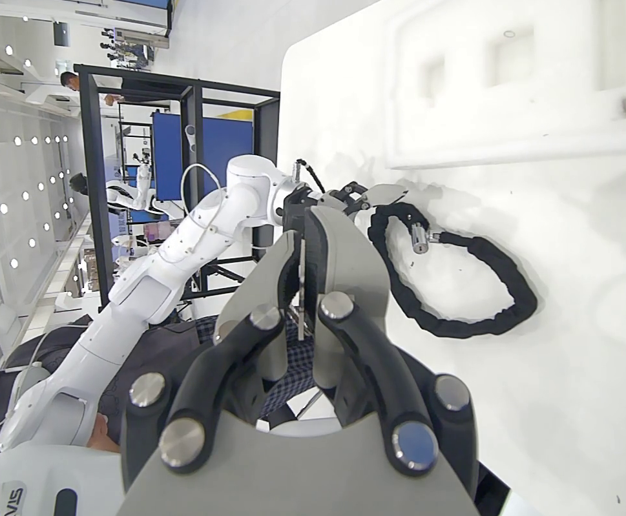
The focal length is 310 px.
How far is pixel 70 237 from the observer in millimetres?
5940

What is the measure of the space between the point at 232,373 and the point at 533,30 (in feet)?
1.205

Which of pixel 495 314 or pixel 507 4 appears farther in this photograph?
pixel 495 314

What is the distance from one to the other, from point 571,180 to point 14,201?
754.0 cm

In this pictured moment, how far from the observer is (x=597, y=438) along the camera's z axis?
0.288 metres

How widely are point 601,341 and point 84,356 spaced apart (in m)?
0.759

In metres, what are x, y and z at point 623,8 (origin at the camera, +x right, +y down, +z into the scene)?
(0.236, -0.187, 0.195)

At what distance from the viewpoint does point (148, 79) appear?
878 millimetres

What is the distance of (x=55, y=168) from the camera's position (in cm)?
559.2

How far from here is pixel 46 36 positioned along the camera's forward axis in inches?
198.15

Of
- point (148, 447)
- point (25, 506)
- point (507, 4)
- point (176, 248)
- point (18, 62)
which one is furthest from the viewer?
point (18, 62)

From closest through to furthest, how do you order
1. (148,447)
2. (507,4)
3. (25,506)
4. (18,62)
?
(148,447) → (507,4) → (25,506) → (18,62)

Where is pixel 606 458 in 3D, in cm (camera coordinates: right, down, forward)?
(27.9, 19.3, 28.3)

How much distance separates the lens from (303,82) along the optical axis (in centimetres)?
65.3

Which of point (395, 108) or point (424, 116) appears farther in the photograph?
point (395, 108)

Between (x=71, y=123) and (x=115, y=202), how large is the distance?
4613 mm

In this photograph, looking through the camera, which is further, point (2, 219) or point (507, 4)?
point (2, 219)

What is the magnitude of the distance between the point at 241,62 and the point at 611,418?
2973 millimetres

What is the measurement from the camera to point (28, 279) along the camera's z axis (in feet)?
18.268

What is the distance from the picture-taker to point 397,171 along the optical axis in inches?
18.21

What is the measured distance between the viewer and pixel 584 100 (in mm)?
232

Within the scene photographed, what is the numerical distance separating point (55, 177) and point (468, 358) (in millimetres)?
7553

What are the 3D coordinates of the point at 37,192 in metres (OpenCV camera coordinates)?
(-5.219, -1.216, 5.477)
